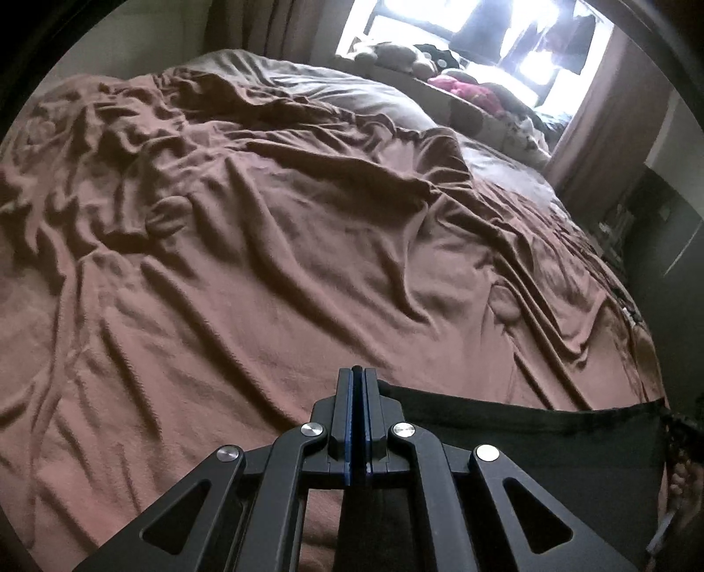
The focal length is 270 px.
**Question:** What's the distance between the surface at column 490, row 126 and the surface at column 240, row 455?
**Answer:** 1437mm

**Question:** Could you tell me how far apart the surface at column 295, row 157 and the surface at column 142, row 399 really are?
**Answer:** 298mm

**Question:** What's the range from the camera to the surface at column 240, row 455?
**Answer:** 62mm

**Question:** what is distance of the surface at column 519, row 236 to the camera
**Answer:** 339mm

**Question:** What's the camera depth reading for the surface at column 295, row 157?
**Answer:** 291mm

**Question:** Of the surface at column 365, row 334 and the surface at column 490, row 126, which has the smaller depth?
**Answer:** the surface at column 365, row 334

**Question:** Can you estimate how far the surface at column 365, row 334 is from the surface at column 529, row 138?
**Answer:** 1457mm

